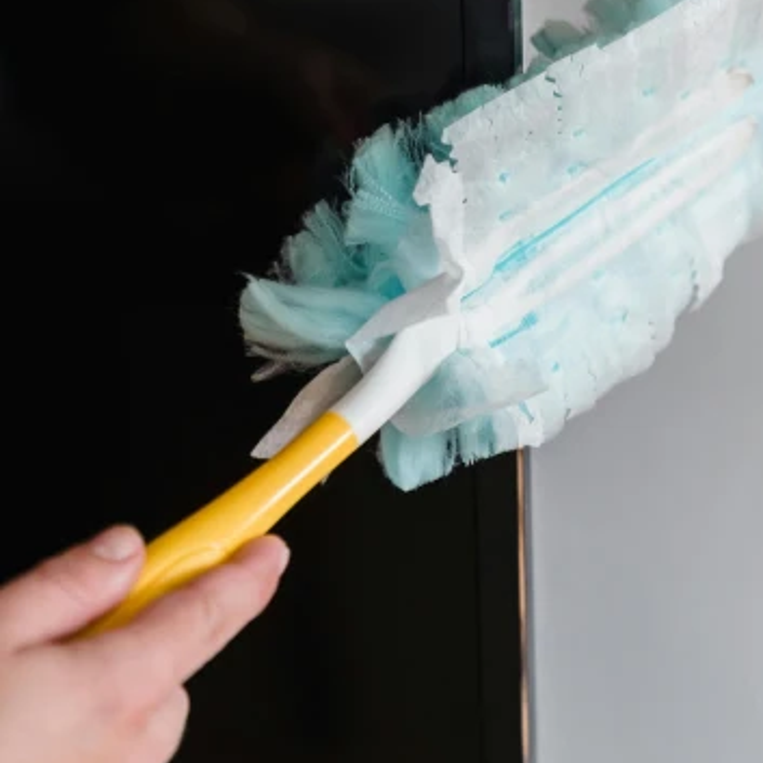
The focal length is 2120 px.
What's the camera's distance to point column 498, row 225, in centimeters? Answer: Somewhere near 68.6 cm.
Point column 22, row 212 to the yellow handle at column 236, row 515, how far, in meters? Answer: Approximately 0.224 m.
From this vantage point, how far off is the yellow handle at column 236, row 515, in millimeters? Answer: It's 582 mm away.
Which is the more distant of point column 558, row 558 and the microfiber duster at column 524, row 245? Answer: It's point column 558, row 558.
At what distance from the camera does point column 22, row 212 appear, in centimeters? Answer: 76.1 cm or so.
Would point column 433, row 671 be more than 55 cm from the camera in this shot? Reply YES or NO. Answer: YES.
